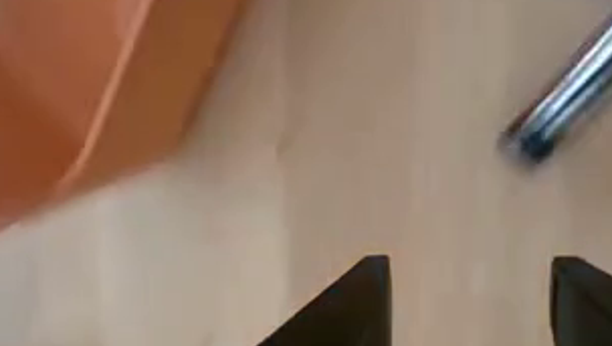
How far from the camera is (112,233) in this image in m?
0.28

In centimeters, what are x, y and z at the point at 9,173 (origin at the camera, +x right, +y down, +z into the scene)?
(-9.7, 0.0, 23.5)

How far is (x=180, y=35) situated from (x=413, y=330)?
11.7 centimetres

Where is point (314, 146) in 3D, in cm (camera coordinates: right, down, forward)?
(0.4, -0.9, 22.4)

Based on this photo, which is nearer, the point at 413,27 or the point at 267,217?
the point at 413,27

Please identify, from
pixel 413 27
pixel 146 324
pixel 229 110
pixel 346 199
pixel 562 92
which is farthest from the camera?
pixel 146 324

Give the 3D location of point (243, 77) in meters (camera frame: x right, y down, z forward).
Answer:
(-0.021, -0.033, 0.236)

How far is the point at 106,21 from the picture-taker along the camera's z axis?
26.6 cm

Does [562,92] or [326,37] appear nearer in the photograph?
[562,92]

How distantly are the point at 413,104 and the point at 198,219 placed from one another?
10.0 cm

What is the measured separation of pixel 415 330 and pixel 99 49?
0.16m

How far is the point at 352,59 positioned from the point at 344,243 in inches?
2.42

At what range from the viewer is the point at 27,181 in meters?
0.23

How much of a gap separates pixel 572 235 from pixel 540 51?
5.3cm

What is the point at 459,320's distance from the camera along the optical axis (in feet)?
0.66

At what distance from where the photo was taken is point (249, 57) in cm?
23.3

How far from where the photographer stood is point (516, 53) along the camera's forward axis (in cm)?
18.1

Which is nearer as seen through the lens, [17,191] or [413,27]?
[413,27]

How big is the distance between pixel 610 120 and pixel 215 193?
14.4cm

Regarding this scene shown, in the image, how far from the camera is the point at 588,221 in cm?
17.5

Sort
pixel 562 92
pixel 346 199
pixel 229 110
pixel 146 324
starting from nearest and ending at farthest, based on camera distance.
pixel 562 92 < pixel 346 199 < pixel 229 110 < pixel 146 324

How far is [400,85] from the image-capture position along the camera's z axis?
203mm

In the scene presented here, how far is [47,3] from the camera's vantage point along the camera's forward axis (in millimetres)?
283
